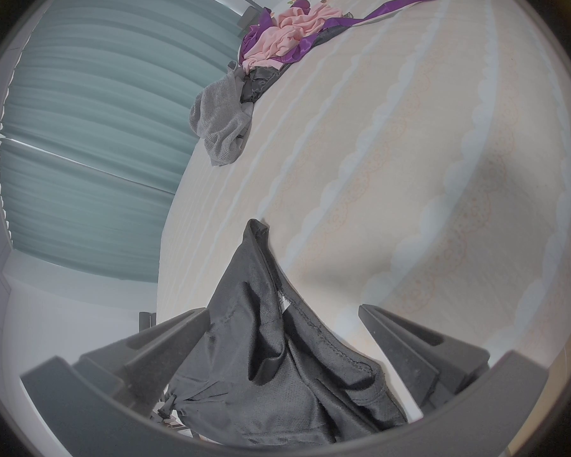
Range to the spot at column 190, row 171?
80.2 cm
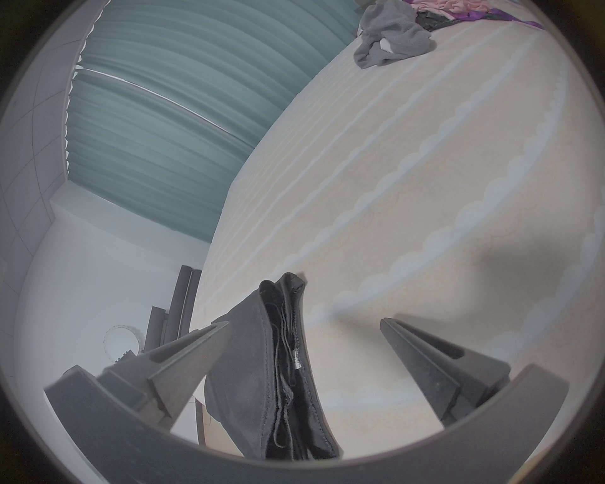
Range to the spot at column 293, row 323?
15.5 cm
